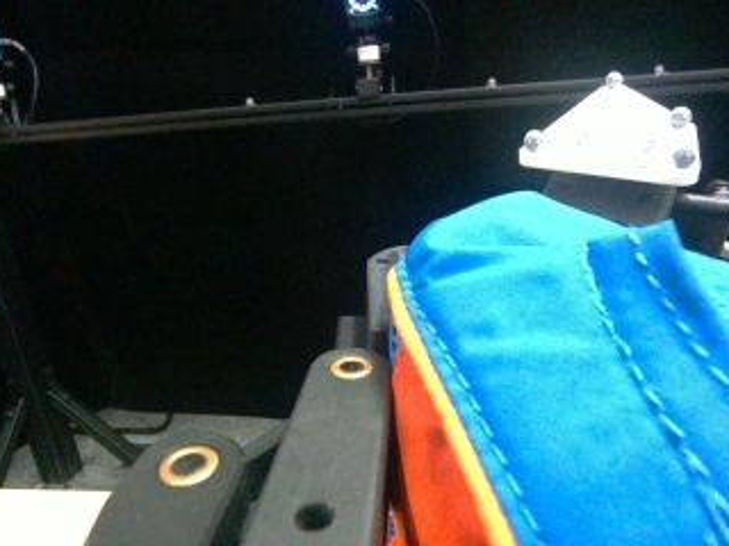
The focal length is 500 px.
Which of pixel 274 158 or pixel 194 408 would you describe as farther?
pixel 194 408

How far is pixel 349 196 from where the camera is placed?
1213mm

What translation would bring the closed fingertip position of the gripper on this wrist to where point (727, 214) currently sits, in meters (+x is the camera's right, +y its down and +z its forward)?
(0.105, -0.026, 0.042)

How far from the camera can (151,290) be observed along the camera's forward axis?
1.370m

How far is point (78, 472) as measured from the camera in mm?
1492

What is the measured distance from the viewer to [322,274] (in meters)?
1.292

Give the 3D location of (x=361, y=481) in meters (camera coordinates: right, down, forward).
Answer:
(0.000, 0.026, 0.061)

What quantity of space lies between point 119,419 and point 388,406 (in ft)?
5.488

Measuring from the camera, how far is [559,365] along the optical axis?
0.209 feet

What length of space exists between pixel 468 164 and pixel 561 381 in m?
1.122

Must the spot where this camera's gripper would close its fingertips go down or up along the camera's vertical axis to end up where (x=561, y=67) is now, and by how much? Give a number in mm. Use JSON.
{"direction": "up", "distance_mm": 434}

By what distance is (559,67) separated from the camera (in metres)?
1.019

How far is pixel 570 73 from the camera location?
1020 mm

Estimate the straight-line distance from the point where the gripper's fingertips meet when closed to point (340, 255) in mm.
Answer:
1157

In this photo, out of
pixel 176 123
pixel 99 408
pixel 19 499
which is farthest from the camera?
pixel 99 408

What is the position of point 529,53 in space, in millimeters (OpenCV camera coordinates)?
(342, -456, 1020)

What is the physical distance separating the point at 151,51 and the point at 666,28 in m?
1.116

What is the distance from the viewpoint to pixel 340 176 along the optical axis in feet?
3.932

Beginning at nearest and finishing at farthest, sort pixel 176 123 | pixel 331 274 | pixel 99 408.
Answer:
pixel 176 123 < pixel 331 274 < pixel 99 408

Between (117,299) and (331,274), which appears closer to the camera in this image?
(331,274)

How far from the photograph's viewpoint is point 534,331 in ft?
0.222

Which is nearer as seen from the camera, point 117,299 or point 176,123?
point 176,123

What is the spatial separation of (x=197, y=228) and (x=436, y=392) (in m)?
1.315

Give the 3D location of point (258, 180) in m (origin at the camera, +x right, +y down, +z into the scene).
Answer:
(-0.264, -0.230, 1.233)

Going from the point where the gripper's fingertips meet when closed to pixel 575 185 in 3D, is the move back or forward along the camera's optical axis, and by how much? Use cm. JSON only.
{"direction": "forward", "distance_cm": 5.8}

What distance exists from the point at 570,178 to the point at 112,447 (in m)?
1.560

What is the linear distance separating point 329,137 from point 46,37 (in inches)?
28.28
